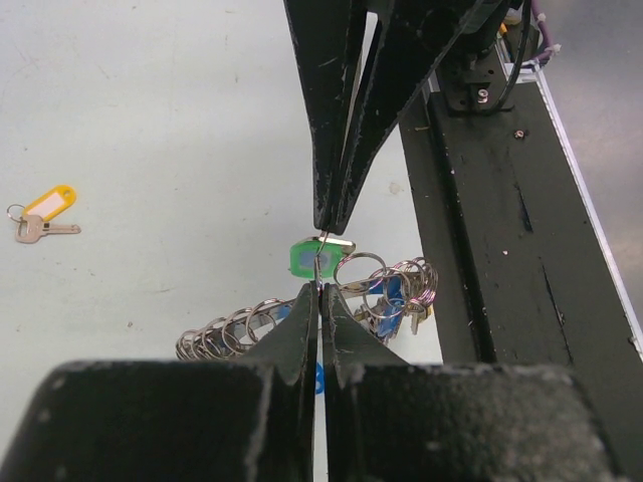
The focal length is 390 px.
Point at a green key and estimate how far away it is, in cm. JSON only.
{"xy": [336, 250], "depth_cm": 15.6}
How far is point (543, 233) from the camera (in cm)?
35.6
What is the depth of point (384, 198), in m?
0.370
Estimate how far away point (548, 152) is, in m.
0.390
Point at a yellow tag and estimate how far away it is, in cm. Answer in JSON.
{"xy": [50, 205], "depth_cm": 35.0}
